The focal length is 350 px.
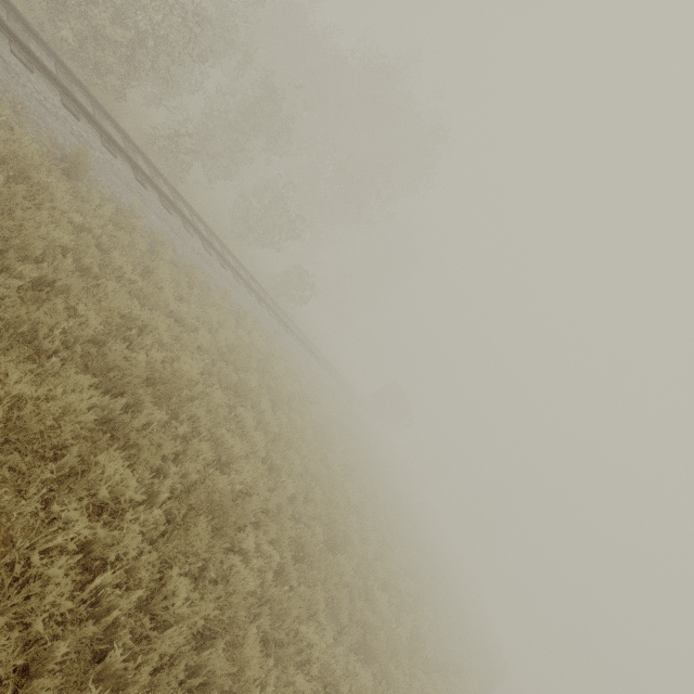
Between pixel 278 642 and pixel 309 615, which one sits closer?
pixel 278 642

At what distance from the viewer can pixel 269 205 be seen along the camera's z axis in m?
19.8

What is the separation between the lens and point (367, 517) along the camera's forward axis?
12.7 m

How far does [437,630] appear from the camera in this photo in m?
13.6

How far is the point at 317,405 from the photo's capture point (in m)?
17.6

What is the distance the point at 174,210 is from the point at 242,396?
21.4 feet

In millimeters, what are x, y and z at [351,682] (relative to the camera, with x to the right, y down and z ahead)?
(82, 5607, 5797)

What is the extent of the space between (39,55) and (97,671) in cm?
1149

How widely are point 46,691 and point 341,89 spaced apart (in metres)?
30.7

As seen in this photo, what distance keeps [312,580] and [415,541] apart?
18.1m

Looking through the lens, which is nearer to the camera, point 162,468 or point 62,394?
point 62,394

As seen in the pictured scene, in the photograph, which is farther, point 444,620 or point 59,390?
point 444,620

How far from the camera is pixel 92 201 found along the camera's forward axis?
720 centimetres

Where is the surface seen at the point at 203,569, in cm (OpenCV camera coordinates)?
(-200, 310, 483)

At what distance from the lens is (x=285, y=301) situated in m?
23.1

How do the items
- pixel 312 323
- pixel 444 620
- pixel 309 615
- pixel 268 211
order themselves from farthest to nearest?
pixel 312 323 > pixel 268 211 > pixel 444 620 > pixel 309 615

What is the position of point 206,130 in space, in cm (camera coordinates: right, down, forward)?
(-666, -1026, 1645)

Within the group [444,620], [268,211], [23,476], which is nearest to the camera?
[23,476]
